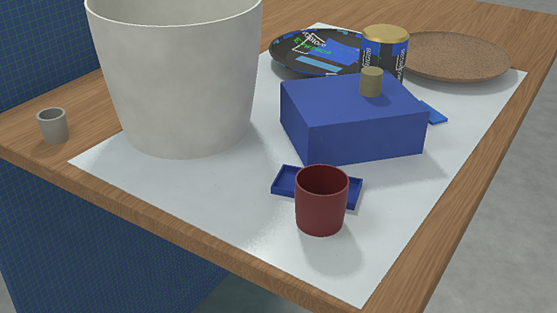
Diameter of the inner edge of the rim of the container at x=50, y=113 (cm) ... 3
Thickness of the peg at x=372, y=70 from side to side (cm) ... 3
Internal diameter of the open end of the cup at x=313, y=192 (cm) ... 6
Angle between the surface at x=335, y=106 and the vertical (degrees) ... 90
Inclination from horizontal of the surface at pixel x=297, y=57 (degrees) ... 0
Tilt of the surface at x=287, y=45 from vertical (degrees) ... 62
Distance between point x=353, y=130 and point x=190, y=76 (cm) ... 22
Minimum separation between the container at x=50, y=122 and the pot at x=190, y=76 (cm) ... 7
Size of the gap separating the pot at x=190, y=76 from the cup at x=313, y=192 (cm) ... 15
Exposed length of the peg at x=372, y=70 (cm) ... 3
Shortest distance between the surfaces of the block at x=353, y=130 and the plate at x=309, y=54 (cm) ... 8
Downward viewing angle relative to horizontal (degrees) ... 34
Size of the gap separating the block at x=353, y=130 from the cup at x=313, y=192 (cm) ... 7
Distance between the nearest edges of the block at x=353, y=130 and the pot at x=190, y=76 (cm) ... 4
